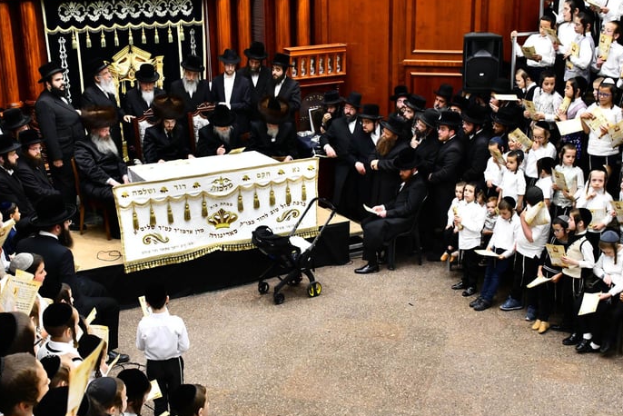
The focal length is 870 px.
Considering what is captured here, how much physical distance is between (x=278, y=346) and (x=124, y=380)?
11.0 feet

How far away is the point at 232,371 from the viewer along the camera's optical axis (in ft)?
26.7

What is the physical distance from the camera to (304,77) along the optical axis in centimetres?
1300

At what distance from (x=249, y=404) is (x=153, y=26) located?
7.28 m

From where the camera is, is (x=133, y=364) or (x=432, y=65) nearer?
(x=133, y=364)

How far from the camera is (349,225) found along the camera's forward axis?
35.7 feet

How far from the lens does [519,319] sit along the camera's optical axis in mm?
9300

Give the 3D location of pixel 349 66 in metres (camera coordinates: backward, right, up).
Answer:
(-13.65, 0.59, 2.21)

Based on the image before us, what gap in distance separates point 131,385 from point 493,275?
5.32 meters

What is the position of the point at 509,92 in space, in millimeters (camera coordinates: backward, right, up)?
(-12038, 2728, 1597)

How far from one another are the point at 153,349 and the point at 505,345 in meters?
3.76

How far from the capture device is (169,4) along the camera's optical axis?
13.1 m

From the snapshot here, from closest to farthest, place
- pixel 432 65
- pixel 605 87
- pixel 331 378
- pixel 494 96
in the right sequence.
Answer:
1. pixel 331 378
2. pixel 605 87
3. pixel 494 96
4. pixel 432 65

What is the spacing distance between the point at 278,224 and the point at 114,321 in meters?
2.82

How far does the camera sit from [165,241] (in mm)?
9728

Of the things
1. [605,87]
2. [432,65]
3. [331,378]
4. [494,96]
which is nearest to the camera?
[331,378]

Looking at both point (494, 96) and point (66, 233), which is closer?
point (66, 233)

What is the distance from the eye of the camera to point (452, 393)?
769cm

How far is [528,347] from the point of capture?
862 centimetres

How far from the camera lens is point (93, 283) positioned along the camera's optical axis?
8465 mm

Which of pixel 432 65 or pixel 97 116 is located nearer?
pixel 97 116

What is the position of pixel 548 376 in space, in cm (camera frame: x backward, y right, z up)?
(-802, 220, -156)

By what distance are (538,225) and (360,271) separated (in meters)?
2.31
